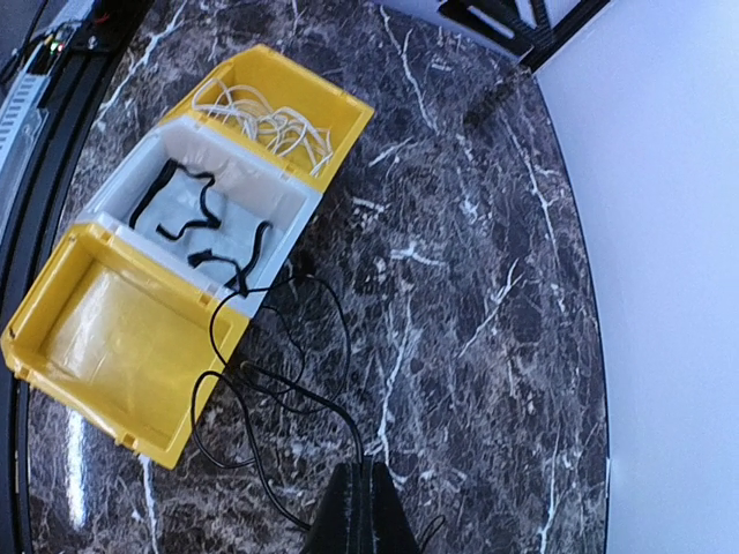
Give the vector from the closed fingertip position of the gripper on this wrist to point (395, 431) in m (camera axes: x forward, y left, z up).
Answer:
(0.273, -0.036, -0.097)

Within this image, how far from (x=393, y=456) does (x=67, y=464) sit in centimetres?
30.0

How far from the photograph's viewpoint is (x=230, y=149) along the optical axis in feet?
0.991

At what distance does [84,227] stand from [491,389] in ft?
1.413

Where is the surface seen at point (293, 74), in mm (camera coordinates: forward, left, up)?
(355, 64, 203)

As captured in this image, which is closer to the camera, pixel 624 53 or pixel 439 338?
pixel 439 338

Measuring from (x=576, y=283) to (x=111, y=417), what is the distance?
0.596 metres

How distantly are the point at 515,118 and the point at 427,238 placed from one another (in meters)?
0.337

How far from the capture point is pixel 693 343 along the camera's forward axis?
40.2 cm

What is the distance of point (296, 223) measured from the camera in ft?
1.002

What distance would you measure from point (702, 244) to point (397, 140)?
450 mm

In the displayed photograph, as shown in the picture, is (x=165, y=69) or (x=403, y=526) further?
(x=165, y=69)

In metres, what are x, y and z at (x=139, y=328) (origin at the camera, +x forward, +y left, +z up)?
(0.301, 0.188, -0.043)

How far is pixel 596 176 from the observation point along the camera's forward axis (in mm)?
586

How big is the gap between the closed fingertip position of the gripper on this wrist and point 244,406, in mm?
252

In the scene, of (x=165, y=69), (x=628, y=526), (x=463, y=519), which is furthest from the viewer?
(x=628, y=526)

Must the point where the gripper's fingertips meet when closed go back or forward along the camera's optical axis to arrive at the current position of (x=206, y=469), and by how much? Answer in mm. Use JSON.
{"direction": "forward", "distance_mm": 198}

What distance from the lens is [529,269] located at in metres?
0.503

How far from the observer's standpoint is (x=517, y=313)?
471 mm

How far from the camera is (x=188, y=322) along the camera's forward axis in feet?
1.050

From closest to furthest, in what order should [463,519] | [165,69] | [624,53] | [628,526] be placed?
[463,519] → [165,69] → [628,526] → [624,53]

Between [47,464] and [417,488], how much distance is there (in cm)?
34.6

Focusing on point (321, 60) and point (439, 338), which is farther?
point (321, 60)

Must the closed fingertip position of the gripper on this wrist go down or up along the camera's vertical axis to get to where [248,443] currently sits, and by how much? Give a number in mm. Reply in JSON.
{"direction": "down", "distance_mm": 91}

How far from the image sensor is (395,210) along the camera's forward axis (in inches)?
17.48

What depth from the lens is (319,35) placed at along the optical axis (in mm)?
494

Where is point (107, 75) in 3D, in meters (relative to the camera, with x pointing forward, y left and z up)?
(0.355, 0.291, 0.235)
